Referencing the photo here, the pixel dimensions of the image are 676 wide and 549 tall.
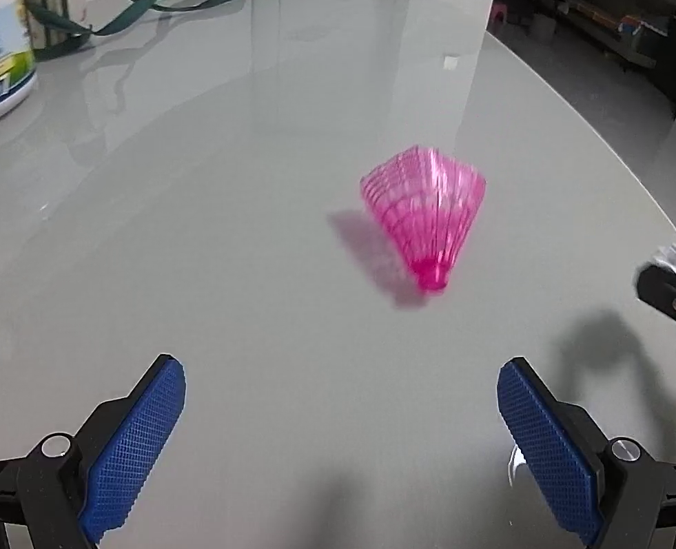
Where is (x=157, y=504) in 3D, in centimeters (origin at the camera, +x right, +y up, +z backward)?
(-6.8, -8.8, -13.3)

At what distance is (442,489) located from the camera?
0.147m

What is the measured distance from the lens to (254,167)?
0.882 feet

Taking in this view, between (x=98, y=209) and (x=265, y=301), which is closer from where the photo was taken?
(x=265, y=301)

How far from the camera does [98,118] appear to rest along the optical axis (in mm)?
303

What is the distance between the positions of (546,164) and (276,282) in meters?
0.242

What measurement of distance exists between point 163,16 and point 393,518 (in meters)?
0.669

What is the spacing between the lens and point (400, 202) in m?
0.210

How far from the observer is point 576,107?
2.249 m

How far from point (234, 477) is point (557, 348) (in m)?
0.163

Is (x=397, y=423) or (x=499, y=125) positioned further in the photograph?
(x=499, y=125)

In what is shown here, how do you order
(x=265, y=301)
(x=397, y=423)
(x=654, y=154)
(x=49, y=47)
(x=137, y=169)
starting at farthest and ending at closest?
(x=654, y=154), (x=49, y=47), (x=137, y=169), (x=265, y=301), (x=397, y=423)

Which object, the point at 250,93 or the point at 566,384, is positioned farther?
the point at 250,93

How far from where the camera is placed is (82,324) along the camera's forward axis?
18.0 centimetres

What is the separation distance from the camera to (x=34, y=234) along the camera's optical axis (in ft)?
0.699

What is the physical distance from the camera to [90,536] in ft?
0.178

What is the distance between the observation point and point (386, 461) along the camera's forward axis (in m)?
0.155

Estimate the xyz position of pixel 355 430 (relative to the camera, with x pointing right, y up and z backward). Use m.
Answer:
(0.007, -0.063, -0.163)

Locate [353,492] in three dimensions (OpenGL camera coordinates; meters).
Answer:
(0.006, -0.083, -0.145)

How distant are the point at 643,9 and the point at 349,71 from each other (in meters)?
5.064

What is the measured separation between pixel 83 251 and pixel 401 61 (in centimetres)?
37.6

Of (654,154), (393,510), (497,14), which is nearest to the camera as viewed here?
(393,510)

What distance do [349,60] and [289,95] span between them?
4.35 inches
